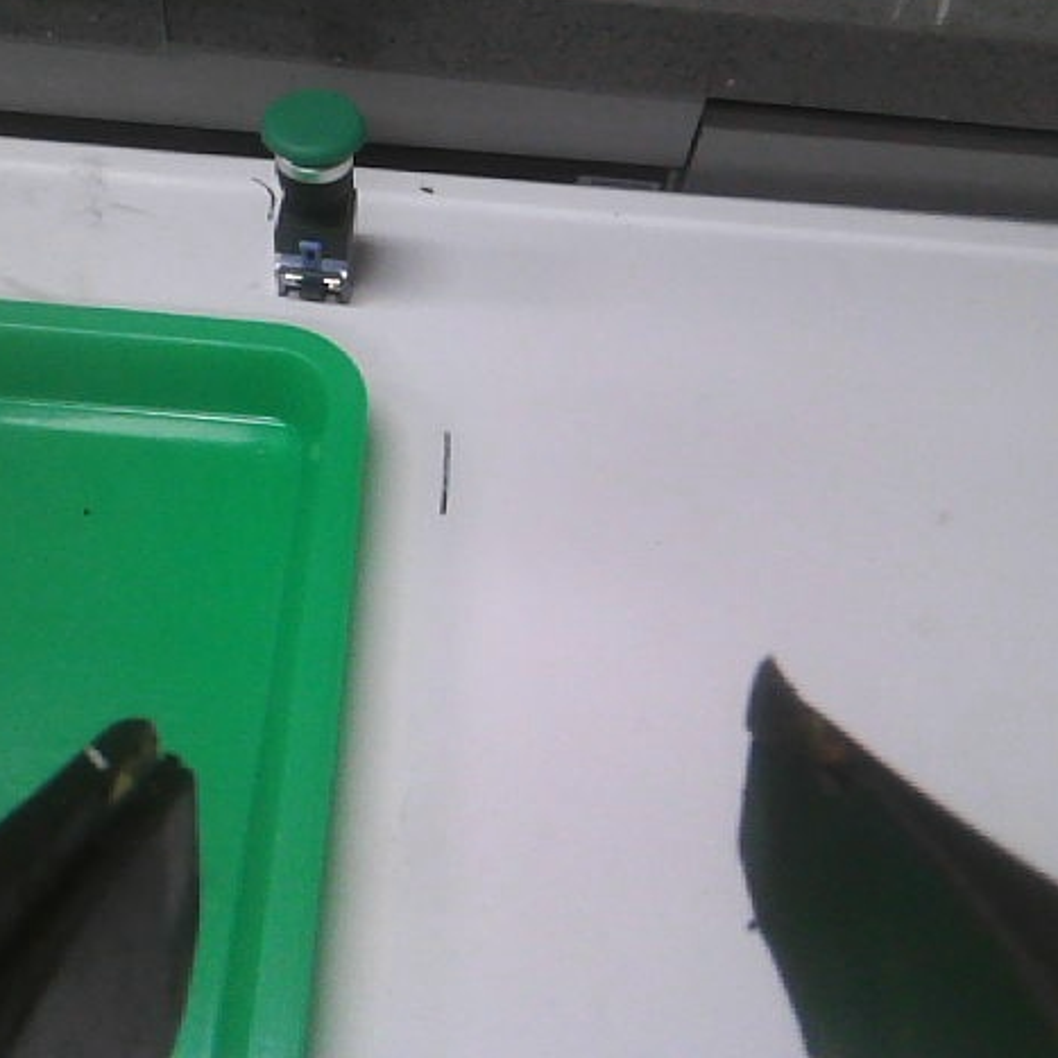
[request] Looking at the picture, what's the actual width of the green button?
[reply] About 3.6 cm.
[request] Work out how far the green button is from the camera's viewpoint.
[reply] About 40.2 cm.
